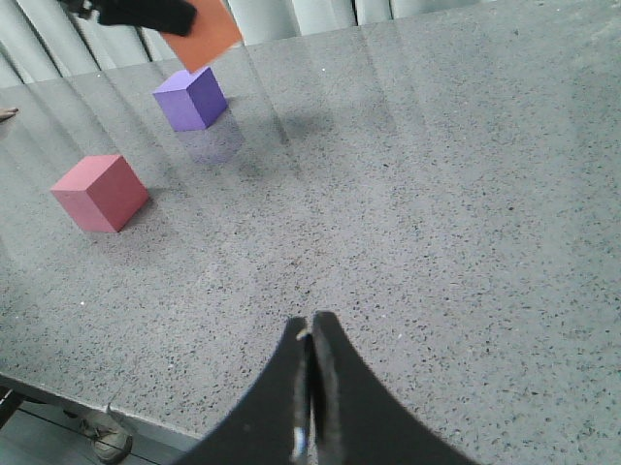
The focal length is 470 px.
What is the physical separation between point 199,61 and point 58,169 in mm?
425

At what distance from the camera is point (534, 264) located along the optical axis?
0.968 ft

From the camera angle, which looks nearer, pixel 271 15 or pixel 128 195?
pixel 128 195

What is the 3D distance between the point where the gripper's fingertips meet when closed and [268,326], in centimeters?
22.5

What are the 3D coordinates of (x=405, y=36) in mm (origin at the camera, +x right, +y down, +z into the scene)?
(121, -248, 636)

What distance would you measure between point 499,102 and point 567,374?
0.914 feet

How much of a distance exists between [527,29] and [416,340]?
0.409m

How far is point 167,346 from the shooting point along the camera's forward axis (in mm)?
358

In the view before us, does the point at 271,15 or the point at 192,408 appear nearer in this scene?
the point at 192,408

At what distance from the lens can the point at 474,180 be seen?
37.3 centimetres

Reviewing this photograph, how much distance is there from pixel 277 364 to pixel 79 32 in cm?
119.4

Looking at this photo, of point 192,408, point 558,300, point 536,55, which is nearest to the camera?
point 558,300

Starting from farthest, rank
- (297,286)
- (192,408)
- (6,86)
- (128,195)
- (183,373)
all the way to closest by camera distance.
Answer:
1. (6,86)
2. (128,195)
3. (297,286)
4. (183,373)
5. (192,408)

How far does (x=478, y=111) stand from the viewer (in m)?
0.442

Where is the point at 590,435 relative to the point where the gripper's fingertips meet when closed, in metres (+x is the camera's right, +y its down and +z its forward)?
(0.124, 0.064, 0.098)

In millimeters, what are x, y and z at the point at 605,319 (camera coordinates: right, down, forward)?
(154, 51, 254)

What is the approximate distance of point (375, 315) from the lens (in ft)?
1.016

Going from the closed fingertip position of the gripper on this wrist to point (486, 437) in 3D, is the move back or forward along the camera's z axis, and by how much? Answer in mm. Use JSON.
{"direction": "forward", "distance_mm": 114}

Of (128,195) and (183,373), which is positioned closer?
(183,373)

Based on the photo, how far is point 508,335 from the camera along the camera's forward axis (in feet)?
0.874

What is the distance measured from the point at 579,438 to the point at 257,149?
42.2 centimetres

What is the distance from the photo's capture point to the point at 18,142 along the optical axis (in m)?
0.962

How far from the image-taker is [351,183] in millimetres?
432

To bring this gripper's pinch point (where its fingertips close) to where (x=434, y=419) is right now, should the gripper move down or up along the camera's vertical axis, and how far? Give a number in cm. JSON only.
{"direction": "down", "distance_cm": 7.0}

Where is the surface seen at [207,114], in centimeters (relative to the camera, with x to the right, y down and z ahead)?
(-14.5, -14.6, 64.6)

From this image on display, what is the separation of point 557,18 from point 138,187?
1.612ft

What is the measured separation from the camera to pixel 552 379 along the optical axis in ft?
0.788
